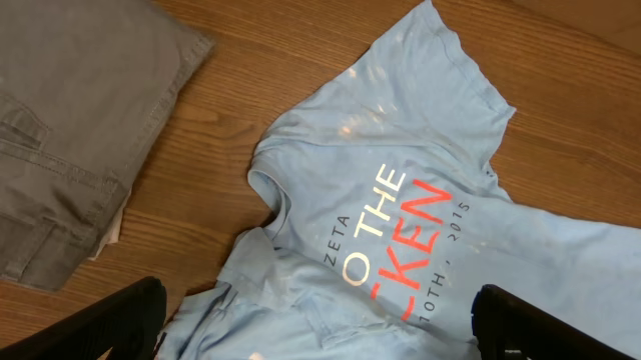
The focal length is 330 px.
Seen from the wrist camera, the grey garment seen at column 101, row 58 is offset from the fingertips by 18.4 centimeters to the left.
Compared with the fingertips, the T-shirt seen at column 373, row 176 sits off to the side by 6.0 centimeters to the right.
